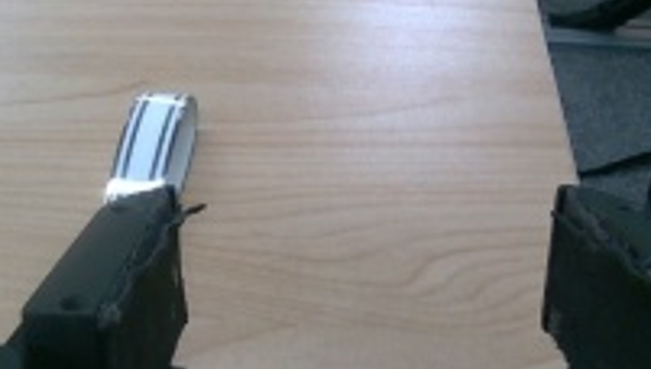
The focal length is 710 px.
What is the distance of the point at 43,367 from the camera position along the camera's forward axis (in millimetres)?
69

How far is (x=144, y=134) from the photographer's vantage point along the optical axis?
0.21 meters

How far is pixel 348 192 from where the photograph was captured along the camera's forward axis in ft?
0.73

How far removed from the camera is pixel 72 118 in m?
0.24

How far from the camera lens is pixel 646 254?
79 mm

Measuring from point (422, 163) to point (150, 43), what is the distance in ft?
0.38

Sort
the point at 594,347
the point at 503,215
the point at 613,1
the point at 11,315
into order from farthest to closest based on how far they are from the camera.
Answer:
the point at 613,1 → the point at 503,215 → the point at 11,315 → the point at 594,347

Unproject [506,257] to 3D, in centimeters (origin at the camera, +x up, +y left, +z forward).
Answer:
(-2.2, -5.3, 20.8)

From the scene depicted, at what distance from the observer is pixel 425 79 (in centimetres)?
26.0

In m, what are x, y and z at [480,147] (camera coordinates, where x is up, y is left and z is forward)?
(0.012, -0.052, 0.238)

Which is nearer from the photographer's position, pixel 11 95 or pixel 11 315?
pixel 11 315

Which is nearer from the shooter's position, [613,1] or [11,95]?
[11,95]

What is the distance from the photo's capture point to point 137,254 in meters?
0.08

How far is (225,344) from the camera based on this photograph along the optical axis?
188 mm

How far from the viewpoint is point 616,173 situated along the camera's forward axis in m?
1.13

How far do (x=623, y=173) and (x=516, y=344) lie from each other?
3.378 ft

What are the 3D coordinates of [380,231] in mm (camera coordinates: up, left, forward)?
(-14, -17, 214)

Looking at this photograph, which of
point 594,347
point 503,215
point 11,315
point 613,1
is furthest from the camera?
point 613,1

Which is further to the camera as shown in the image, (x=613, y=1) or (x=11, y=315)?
(x=613, y=1)

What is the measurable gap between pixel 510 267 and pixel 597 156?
1.03m

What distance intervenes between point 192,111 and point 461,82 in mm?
99

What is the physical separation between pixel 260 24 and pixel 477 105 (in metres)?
0.09

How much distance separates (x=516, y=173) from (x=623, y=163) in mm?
999
